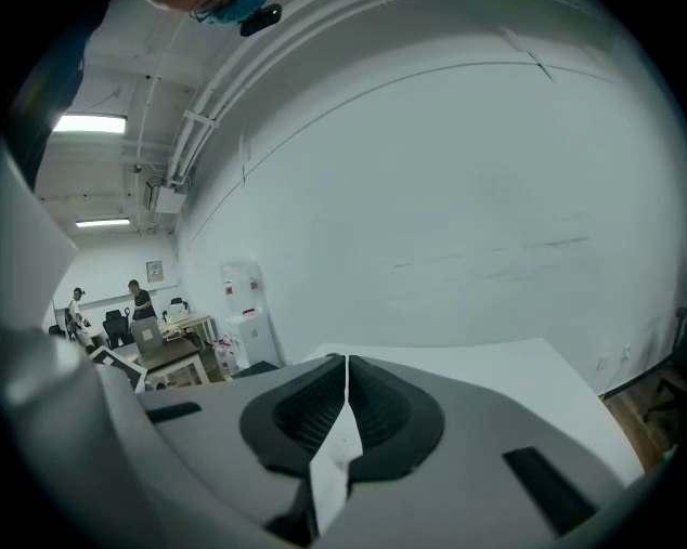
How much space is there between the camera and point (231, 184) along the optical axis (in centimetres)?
146.8

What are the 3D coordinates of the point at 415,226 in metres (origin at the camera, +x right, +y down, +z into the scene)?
(0.328, -0.218, 0.692)

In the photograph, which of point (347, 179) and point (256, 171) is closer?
point (347, 179)

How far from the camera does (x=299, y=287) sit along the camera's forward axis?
3.608ft

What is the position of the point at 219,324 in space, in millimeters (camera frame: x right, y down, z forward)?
(-1888, 756, 2097)

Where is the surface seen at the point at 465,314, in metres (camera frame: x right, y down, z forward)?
(0.547, 0.181, 0.621)

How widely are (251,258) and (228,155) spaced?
4.814 ft

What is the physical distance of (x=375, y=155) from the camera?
72.7 cm

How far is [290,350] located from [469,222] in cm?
146.7

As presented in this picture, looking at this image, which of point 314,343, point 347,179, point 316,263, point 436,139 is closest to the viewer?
point 436,139

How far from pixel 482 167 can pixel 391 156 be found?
0.428m

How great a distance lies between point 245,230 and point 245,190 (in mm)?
393

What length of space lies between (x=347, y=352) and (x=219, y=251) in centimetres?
199.2

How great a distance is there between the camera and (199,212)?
208.2 cm

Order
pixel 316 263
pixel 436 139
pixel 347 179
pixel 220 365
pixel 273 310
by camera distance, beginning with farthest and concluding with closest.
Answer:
pixel 220 365
pixel 273 310
pixel 316 263
pixel 347 179
pixel 436 139

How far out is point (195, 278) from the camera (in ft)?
8.188

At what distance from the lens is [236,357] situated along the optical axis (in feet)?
4.014

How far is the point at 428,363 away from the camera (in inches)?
17.94

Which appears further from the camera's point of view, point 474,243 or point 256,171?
point 256,171

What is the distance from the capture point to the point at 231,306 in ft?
3.954

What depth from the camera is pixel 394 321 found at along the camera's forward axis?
795 millimetres

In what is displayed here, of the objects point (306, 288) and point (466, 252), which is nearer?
point (466, 252)

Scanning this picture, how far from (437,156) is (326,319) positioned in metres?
1.079
